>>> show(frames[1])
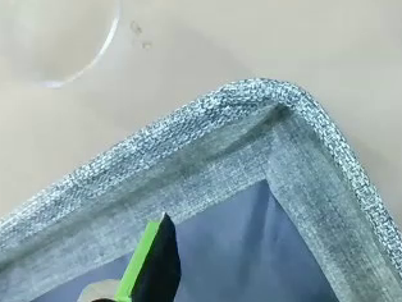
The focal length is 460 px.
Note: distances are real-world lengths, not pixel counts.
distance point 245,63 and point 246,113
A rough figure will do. About 86 millimetres.
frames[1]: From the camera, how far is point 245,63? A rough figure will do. The camera is 245 millimetres from point 245,63.
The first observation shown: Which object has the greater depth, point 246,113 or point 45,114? The more distant is point 45,114.
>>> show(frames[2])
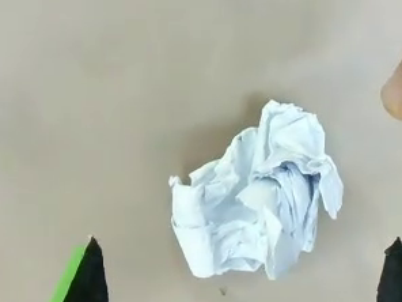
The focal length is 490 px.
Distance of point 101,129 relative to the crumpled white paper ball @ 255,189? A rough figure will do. About 69 millimetres, straight-line.
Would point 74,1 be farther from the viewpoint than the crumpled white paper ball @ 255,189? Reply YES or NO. YES
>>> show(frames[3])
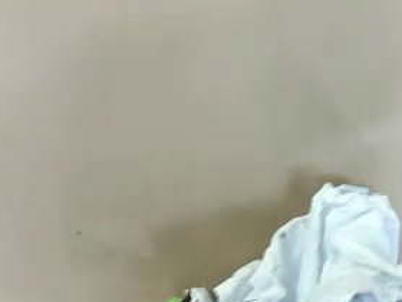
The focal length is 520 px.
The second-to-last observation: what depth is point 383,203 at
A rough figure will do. It's roughly 186 millimetres from the lens.
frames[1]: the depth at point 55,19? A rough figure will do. It's 286 millimetres away.
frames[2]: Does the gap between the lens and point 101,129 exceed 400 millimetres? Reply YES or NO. NO
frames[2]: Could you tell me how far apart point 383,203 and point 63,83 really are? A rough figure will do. About 132 millimetres, straight-line.
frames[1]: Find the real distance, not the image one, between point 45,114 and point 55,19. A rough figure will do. ~61 millimetres
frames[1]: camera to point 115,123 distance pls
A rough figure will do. Close to 268 millimetres.
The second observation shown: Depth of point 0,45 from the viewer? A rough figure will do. It's 173 millimetres away.
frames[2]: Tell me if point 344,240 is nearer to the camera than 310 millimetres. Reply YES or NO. YES
